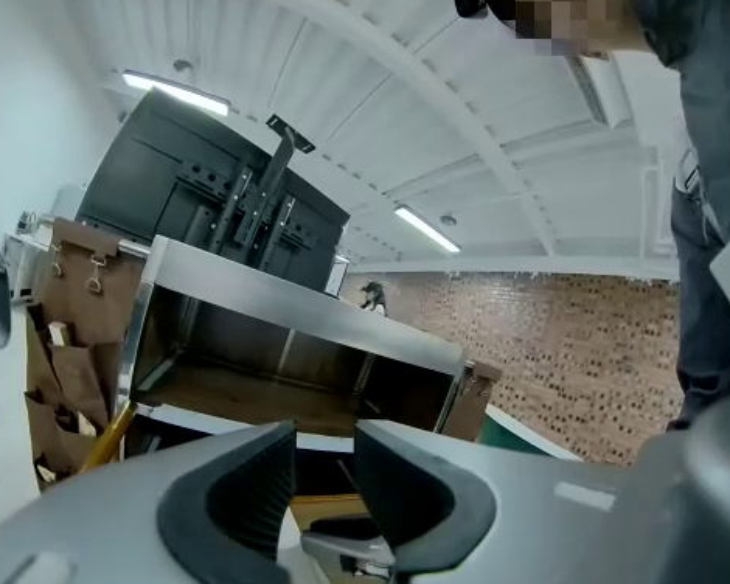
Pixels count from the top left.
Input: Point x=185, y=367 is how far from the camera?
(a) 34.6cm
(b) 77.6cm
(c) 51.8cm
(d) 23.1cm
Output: c
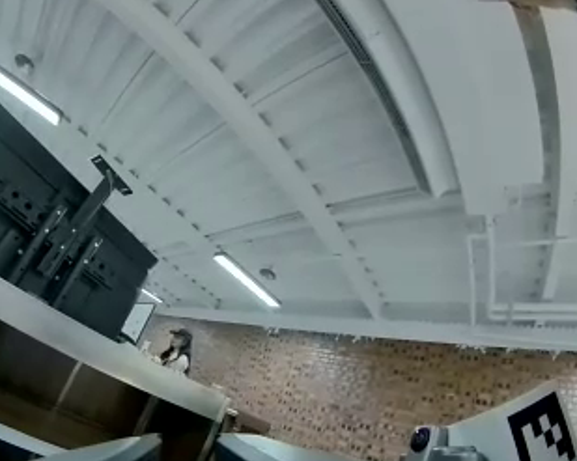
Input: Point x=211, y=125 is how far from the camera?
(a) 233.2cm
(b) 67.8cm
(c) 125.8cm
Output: a
